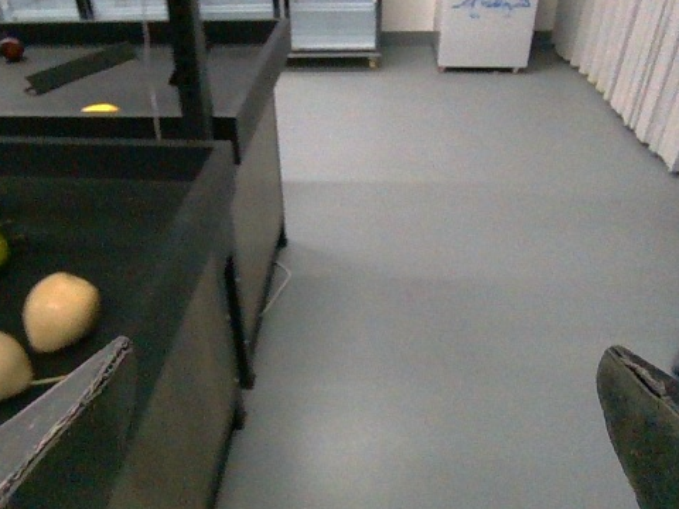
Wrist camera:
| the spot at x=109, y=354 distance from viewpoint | 9 centimeters |
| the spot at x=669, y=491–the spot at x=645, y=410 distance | 1 centimeter |
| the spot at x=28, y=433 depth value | 7 centimeters |
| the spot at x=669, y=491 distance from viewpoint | 8 centimeters |
